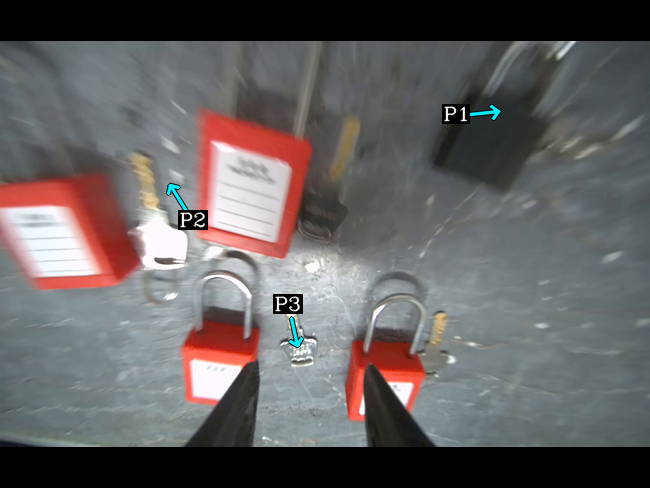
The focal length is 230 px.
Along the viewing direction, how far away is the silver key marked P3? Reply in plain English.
The camera's distance to the silver key marked P3 comes out to 5.7 inches.

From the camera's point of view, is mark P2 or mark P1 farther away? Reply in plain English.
Of the pair mark P1 and mark P2, the one farther out is mark P2.

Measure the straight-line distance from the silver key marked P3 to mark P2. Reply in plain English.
The segment joining the silver key marked P3 and mark P2 has a length of 4.3 inches.

